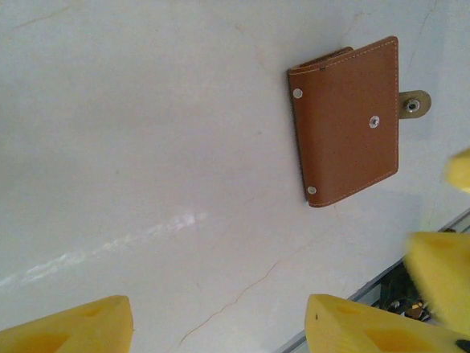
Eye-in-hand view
tool tip to the card holder at (347, 121), in tool frame
1. right 9.3 centimetres, down 2.1 centimetres, forward 15.6 centimetres
2. left 9.3 centimetres, down 2.1 centimetres, forward 15.6 centimetres
3. left 9.3 centimetres, up 2.1 centimetres, forward 15.6 centimetres
4. right 9.3 centimetres, up 2.1 centimetres, forward 15.6 centimetres

4

